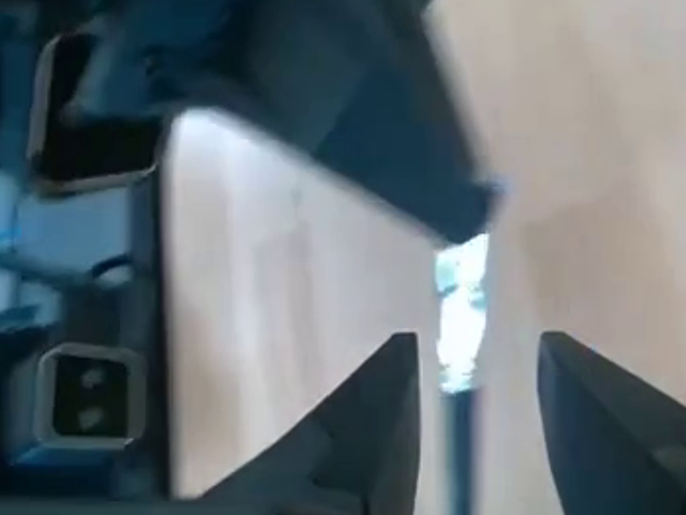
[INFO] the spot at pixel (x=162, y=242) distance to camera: 379 mm
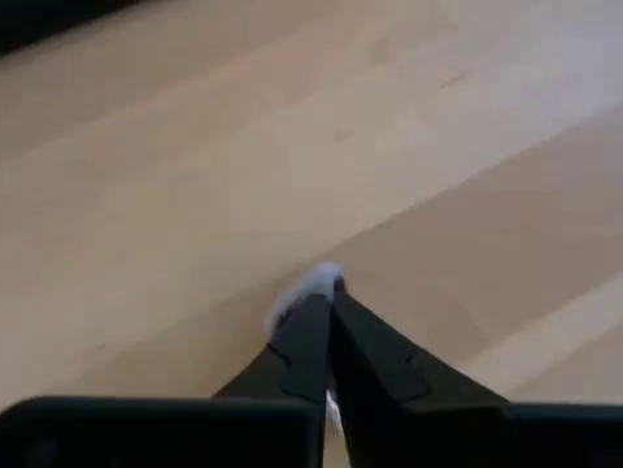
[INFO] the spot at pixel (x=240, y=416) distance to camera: 34 mm
